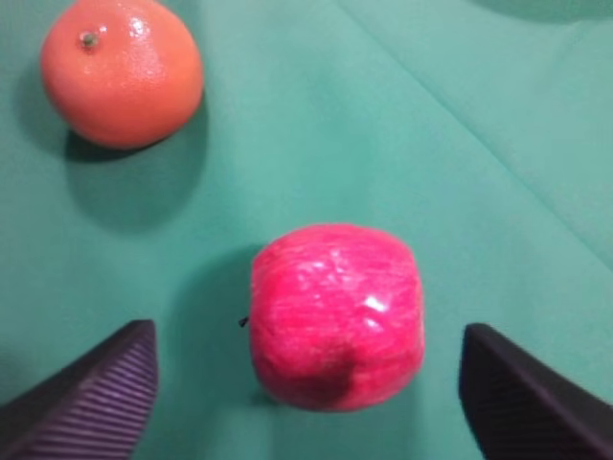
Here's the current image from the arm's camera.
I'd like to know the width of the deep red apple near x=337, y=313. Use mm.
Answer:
My estimate is 61 mm.
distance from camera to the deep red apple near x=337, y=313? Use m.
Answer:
It's roughly 0.155 m from the lens.
